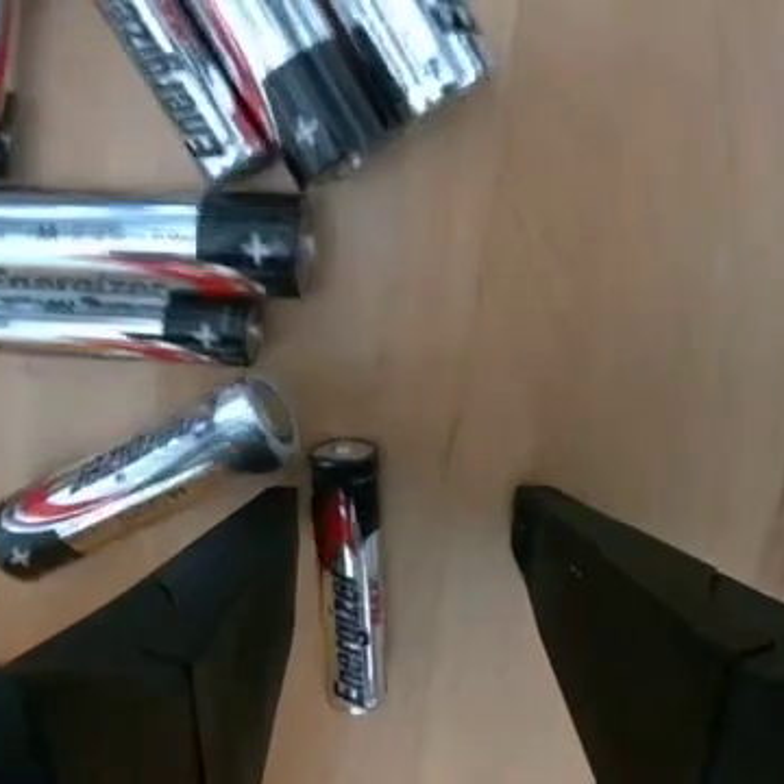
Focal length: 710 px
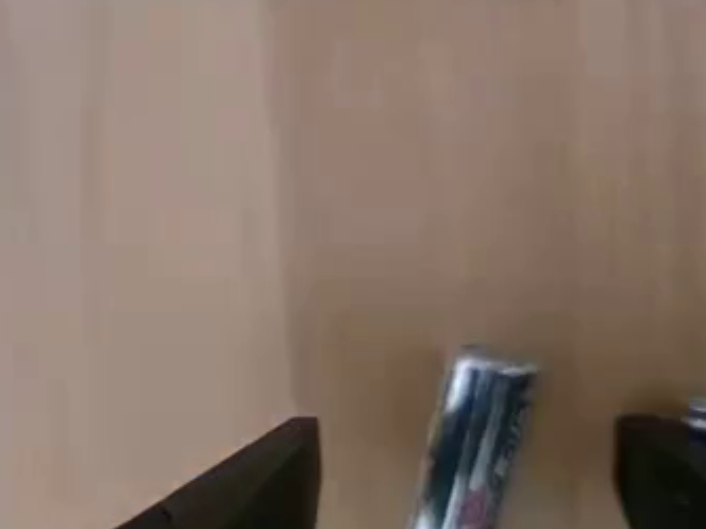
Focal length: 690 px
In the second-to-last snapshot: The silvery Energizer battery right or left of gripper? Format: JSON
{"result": "left"}

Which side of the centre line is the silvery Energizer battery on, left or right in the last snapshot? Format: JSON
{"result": "right"}

